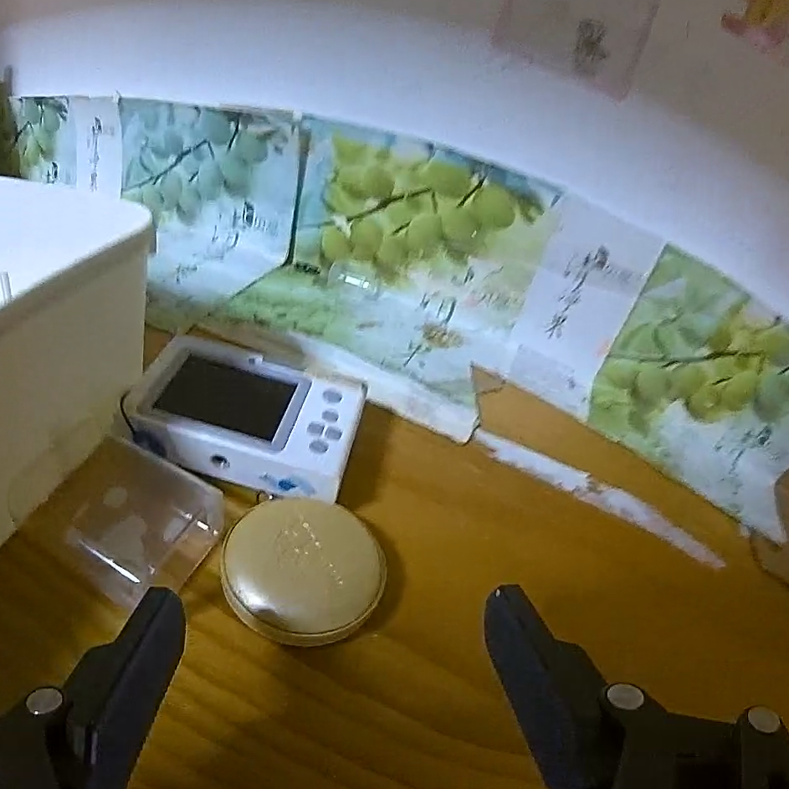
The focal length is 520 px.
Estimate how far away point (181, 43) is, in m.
0.255
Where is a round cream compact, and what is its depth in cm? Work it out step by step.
Location: (303, 567)
Opposite edges: (221, 571), (385, 571)
Size in the image = 385 - 221 = 164 px
Real size: about 5.4 cm
Depth = focal length * real size / size in the image = 520 * 5.4 / 164 = 17.1 cm
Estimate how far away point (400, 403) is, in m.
0.255
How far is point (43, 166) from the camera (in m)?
0.369
